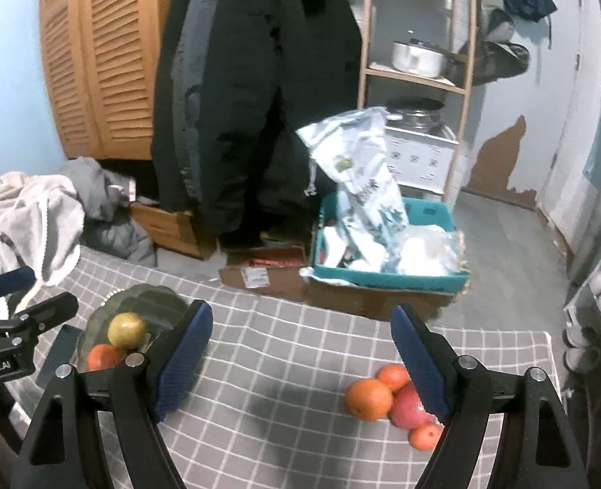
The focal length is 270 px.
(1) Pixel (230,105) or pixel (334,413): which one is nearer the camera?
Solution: Pixel (334,413).
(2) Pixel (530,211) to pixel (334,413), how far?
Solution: 74 inches.
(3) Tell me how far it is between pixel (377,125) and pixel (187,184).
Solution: 20 inches.
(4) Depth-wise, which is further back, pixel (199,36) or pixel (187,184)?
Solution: Pixel (187,184).
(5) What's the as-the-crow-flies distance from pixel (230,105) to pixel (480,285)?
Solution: 43 inches.
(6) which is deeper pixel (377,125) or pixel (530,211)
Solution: Pixel (530,211).
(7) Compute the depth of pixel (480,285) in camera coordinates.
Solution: 37 inches.
